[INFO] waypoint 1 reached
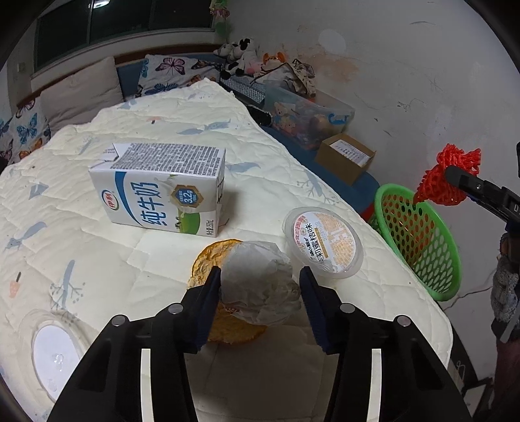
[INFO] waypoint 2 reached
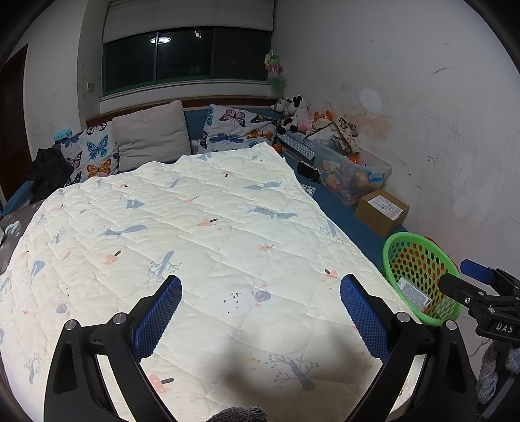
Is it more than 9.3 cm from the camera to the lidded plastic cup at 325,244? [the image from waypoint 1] Yes.
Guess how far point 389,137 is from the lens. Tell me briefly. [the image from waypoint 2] The z-distance from the camera to point 389,137 is 89.0 cm.
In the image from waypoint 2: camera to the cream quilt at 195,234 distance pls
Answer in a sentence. From the lens, the cream quilt at 195,234 is about 31.9 cm away.
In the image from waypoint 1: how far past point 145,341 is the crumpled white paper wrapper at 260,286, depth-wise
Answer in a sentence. From the viewpoint, the crumpled white paper wrapper at 260,286 is farther than point 145,341 by approximately 3.6 cm.
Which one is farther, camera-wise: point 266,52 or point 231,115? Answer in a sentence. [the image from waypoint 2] Of point 266,52 and point 231,115, the one farther from the camera is point 266,52.
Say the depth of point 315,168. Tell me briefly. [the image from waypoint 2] The camera depth at point 315,168 is 116.2 cm.
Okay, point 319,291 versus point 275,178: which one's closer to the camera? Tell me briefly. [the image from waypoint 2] Depth-wise, of point 319,291 and point 275,178, the nearer is point 319,291.
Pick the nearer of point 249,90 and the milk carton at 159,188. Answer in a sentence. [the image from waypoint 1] Between the milk carton at 159,188 and point 249,90, the nearer to the camera turns out to be the milk carton at 159,188.
